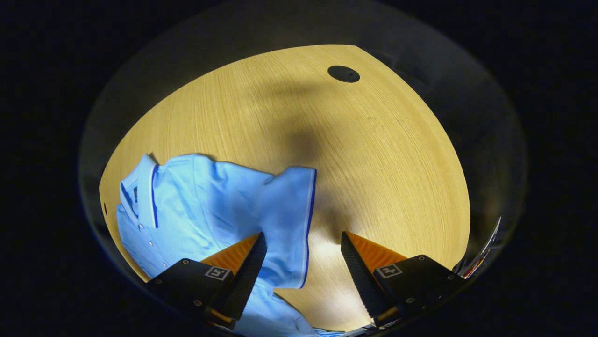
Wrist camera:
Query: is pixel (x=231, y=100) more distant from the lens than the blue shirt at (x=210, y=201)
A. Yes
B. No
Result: A.
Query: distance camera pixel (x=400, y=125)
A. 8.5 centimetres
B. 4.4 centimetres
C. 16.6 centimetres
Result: C.
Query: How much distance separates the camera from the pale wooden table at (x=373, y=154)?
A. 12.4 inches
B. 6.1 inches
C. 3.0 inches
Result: B.
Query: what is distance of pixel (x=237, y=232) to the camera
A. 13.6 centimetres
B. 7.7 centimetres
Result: A.
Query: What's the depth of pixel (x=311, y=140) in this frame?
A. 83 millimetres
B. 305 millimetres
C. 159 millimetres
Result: C.
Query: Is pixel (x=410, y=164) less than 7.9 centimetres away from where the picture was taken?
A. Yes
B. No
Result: B.
